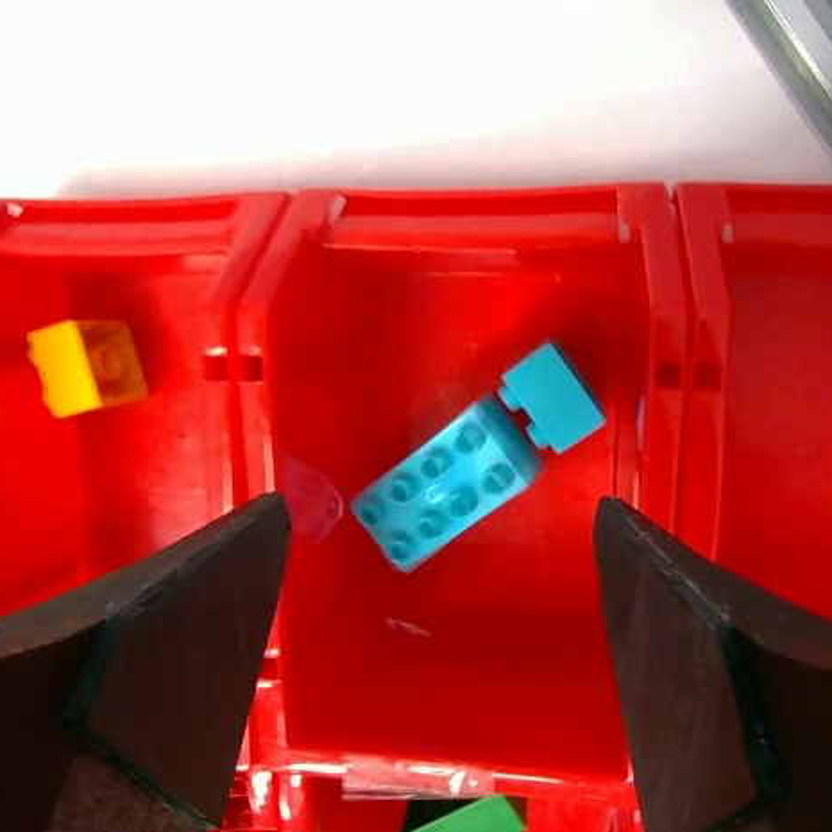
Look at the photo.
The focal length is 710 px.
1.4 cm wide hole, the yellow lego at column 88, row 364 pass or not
no
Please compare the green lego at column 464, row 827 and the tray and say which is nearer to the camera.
the tray
